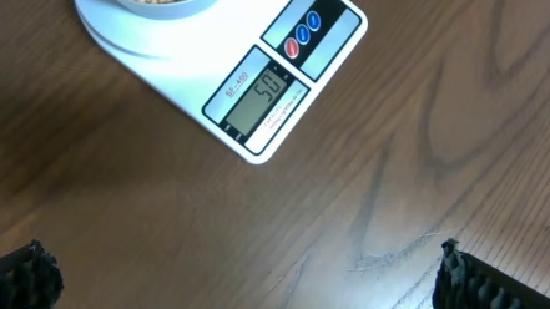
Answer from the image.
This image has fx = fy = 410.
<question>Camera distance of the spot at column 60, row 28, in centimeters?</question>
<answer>31.3 cm</answer>
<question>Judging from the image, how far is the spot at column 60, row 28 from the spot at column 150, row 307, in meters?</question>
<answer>0.230 m</answer>
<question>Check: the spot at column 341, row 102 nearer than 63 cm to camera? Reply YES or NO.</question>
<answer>YES</answer>
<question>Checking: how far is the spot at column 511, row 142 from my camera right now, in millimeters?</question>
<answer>339 mm</answer>
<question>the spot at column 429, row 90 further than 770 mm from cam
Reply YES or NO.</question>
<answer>NO</answer>
